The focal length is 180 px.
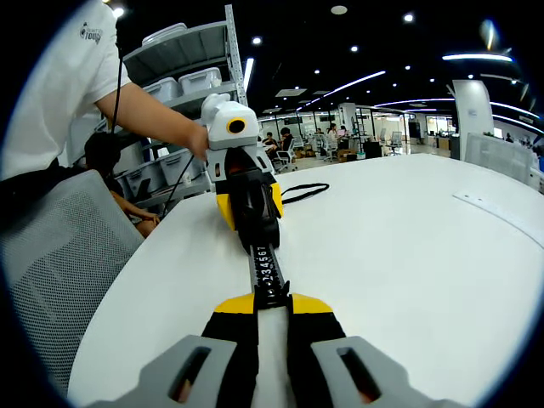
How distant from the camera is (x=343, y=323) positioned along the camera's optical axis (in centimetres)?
9.4

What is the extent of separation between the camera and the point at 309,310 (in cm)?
8.4

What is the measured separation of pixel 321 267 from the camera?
15.1cm

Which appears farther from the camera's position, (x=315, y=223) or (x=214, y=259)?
(x=315, y=223)

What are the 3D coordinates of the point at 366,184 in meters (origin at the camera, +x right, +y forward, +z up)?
(0.195, 0.345, 0.054)

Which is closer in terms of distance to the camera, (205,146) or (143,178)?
(205,146)

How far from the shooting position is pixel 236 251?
7.89 inches

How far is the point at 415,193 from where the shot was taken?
10.07 inches

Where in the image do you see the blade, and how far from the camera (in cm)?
[265,272], 14.2 cm

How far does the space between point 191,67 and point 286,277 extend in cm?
179.5

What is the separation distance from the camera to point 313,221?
0.779 ft

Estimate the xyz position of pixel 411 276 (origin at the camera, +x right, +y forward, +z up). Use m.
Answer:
(0.113, 0.109, -0.055)

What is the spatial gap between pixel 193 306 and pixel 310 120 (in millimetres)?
6167

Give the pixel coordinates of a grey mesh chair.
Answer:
[59,246]

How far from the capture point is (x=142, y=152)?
1.90 meters

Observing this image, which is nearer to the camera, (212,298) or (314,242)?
(212,298)

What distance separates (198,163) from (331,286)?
1.31 m

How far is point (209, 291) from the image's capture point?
0.14 meters

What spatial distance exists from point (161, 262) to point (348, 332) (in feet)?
0.74
